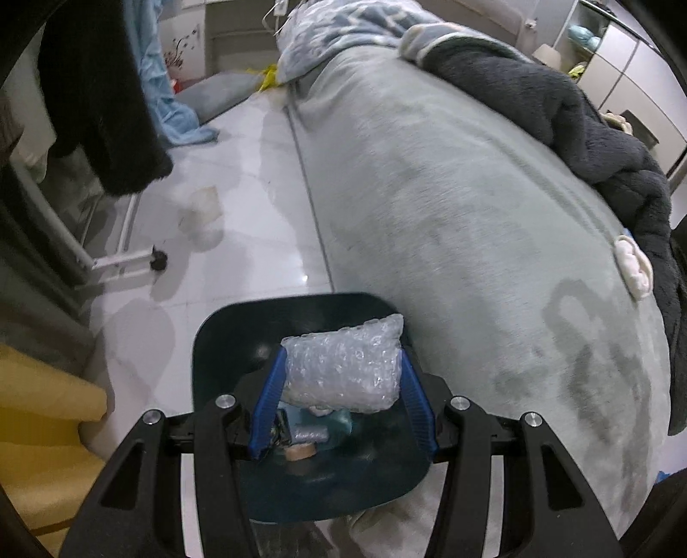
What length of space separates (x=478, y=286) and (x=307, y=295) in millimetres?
165

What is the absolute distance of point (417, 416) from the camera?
3.25 inches

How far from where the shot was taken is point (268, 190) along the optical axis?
704mm

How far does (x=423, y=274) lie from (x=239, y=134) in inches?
36.23

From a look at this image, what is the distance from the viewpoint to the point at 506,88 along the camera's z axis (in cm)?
23.5

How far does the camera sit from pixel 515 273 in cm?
16.2

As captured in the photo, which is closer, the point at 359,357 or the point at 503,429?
the point at 503,429

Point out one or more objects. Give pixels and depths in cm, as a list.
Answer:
- dark bin (223,344): 27.4 cm

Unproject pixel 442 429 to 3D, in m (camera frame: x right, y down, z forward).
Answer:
(0.031, 0.045, 0.068)

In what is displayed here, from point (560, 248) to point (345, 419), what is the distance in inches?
17.83

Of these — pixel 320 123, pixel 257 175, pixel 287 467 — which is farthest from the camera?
pixel 257 175

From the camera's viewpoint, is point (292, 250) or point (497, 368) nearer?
point (497, 368)

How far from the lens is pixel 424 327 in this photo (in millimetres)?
238

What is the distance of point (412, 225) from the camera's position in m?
0.243

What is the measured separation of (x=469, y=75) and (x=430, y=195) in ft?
0.807

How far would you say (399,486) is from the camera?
211 millimetres

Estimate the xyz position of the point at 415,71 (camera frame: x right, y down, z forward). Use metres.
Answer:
(0.118, -0.335, 0.302)

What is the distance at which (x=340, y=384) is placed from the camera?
0.334 feet
